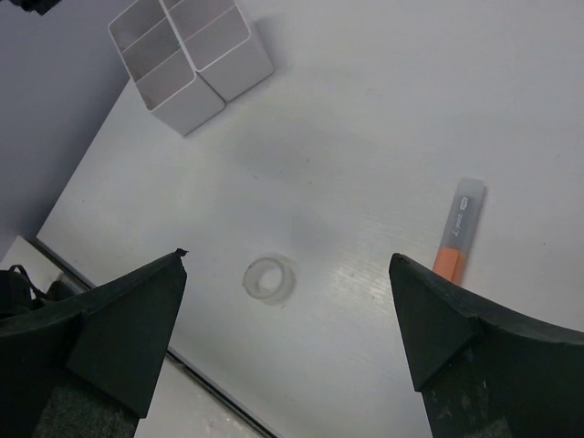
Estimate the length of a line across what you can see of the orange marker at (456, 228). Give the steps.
Real size ~ 2.5 cm
Edges: (446, 226), (473, 233)
Size in pixels = sqrt((473 - 446)**2 + (233 - 226)**2) = 28 px
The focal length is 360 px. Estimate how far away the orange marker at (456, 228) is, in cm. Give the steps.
Depth = focal length * real size / size in pixels = 360 * 2.5 / 28 = 32.1 cm
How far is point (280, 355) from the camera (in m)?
0.370
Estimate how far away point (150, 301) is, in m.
0.116
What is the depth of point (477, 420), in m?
0.077
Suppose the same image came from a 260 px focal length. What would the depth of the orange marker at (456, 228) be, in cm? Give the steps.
Depth = focal length * real size / size in pixels = 260 * 2.5 / 28 = 23.2 cm
